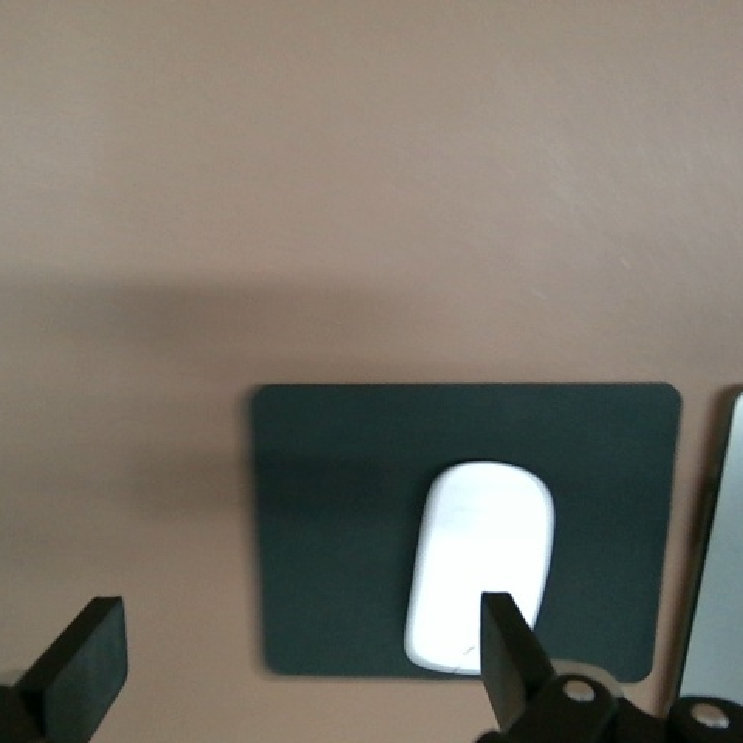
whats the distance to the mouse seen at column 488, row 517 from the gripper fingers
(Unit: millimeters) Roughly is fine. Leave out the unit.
150
